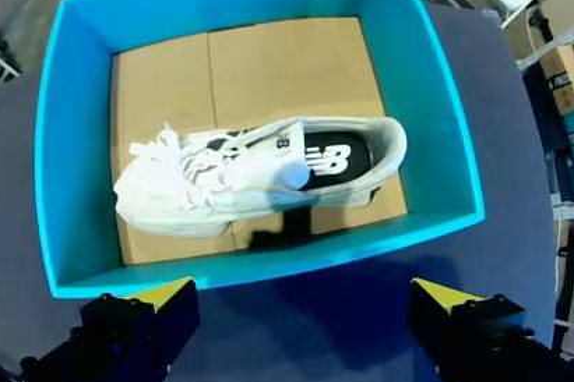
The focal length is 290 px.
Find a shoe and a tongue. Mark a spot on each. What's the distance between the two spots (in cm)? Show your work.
Shoe: pixel (187, 186), depth ≈ 23.6 cm
Tongue: pixel (274, 162), depth ≈ 22.3 cm
Difference across the image ≈ 7.8 cm
Depth difference = 23.6 - 22.3 = 1.3 cm
Total distance = sqrt(difference across the image^2 + depth difference^2) = sqrt(7.8^2 + 1.3^2) = 7.9 cm
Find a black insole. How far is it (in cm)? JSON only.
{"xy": [338, 158], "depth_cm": 29.2}
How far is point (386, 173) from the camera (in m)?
0.240
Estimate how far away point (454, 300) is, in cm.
7.9
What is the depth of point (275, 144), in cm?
22.8
